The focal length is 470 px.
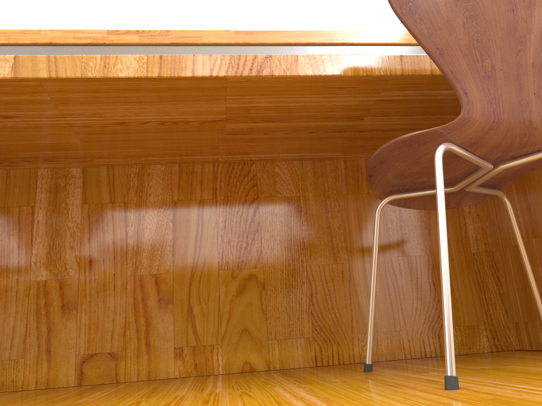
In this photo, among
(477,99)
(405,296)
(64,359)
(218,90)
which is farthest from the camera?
(405,296)

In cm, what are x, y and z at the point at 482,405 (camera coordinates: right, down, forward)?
(21, 20, 46)

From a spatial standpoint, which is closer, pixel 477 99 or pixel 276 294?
pixel 477 99

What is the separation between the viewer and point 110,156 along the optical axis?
1.21 meters

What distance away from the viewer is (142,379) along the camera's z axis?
1136 mm

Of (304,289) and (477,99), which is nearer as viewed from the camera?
(477,99)

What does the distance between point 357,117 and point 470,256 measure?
0.55 m

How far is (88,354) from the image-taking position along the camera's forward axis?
3.74 ft

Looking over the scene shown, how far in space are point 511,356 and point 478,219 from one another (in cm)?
42

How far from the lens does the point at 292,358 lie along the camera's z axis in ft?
3.89

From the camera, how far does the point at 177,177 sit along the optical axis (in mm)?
1289

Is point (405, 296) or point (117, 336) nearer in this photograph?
point (117, 336)

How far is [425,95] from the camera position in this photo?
1.02 metres

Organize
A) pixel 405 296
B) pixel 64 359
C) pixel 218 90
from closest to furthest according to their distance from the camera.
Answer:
pixel 218 90 < pixel 64 359 < pixel 405 296

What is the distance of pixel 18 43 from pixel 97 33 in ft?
0.75

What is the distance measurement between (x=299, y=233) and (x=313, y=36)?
664 millimetres

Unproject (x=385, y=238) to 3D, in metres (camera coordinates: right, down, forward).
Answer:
(0.32, 0.10, 1.30)

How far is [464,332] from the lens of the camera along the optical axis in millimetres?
1250

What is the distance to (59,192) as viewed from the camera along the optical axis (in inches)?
49.0

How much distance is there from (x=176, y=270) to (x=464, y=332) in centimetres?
78

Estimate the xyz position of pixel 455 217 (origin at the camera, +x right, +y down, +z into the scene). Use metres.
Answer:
(0.53, 0.04, 1.34)

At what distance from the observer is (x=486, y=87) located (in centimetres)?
76

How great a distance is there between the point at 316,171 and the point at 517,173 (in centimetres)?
55
